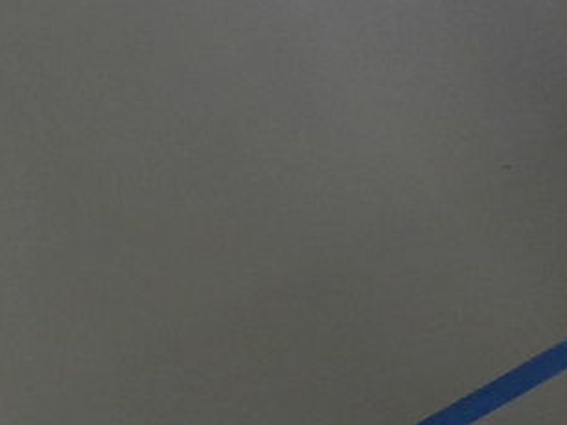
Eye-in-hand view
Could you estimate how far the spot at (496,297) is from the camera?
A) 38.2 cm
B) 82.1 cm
A
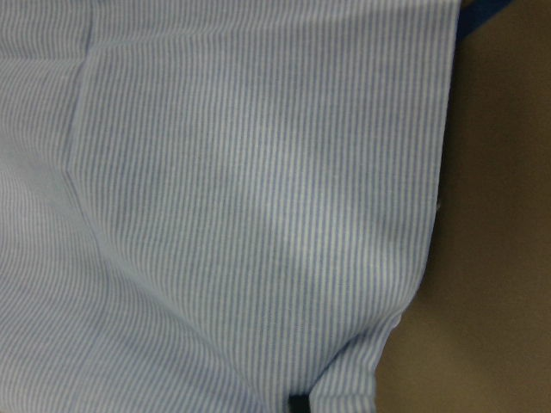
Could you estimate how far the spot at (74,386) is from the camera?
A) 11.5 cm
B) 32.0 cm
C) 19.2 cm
C
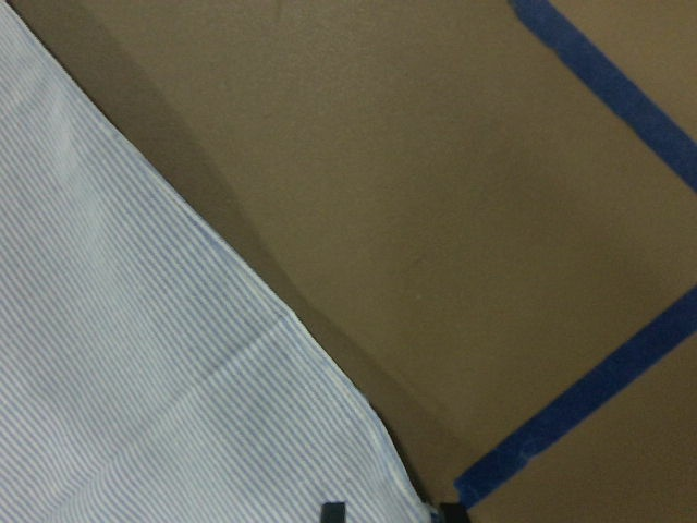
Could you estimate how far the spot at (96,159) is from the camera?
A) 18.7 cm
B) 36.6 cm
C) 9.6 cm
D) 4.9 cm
A
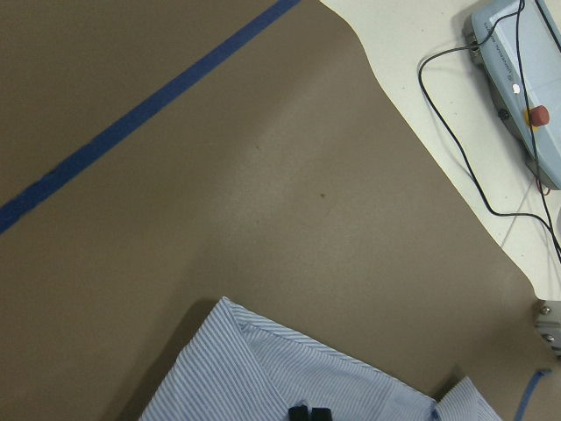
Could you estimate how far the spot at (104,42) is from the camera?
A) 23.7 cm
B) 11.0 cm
A
